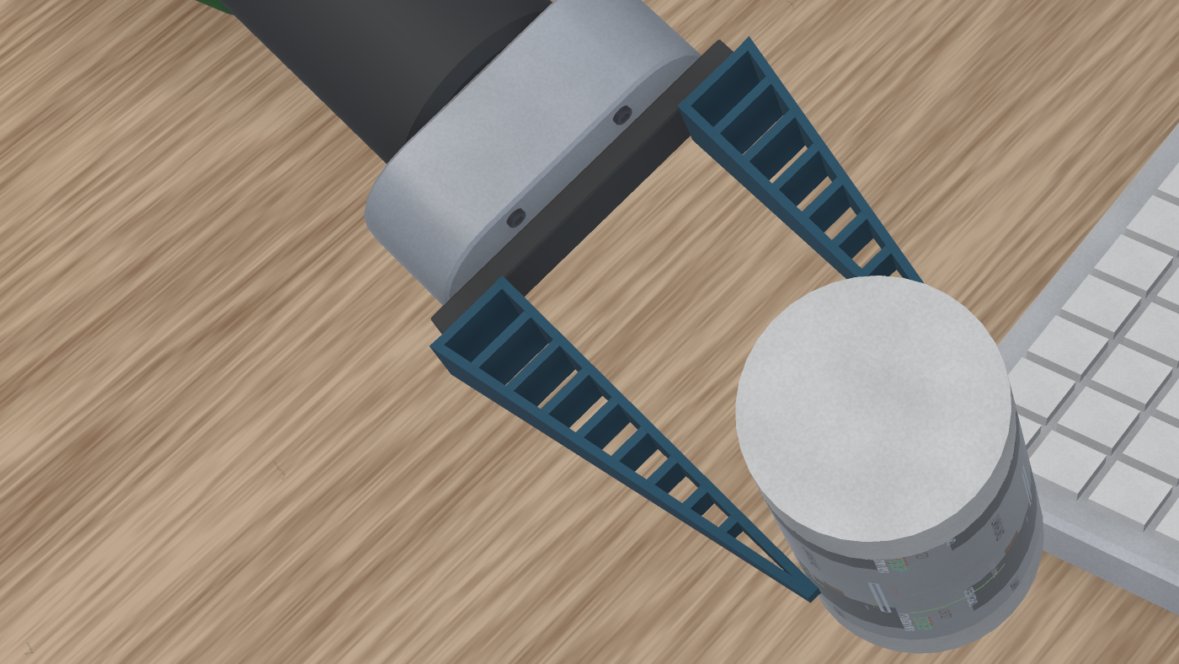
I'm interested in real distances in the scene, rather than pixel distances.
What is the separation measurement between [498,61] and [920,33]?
270mm

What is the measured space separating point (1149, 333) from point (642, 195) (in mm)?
152

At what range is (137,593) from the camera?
2.909 feet

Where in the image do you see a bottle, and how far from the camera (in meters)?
(893,461), 0.704 meters

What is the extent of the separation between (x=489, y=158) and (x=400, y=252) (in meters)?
0.032

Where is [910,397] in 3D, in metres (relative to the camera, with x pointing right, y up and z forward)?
(0.065, -0.013, 0.707)

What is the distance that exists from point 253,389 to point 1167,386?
243mm

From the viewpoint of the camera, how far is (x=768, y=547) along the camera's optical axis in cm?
77.9

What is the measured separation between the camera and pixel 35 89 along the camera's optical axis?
1.022 metres

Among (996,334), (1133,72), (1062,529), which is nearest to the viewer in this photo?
(1062,529)

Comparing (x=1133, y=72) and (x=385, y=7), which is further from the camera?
(x=1133, y=72)

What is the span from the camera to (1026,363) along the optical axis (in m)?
0.925

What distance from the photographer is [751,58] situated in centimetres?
81.1

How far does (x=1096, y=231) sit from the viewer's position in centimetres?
96.5

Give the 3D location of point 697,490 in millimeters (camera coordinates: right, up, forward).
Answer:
(24, -36, 784)

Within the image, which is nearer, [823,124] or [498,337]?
[498,337]

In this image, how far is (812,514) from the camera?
0.704 meters

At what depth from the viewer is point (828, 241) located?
0.794 meters
